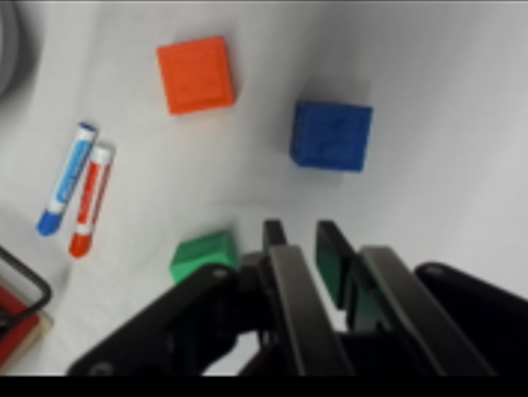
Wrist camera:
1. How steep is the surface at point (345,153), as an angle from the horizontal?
Approx. 2 degrees
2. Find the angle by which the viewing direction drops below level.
Approx. 75 degrees
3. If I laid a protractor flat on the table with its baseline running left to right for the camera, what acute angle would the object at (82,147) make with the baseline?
Approx. 62 degrees
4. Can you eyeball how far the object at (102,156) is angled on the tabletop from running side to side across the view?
Approx. 72 degrees
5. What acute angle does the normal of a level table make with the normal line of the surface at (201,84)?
Approx. 1 degree
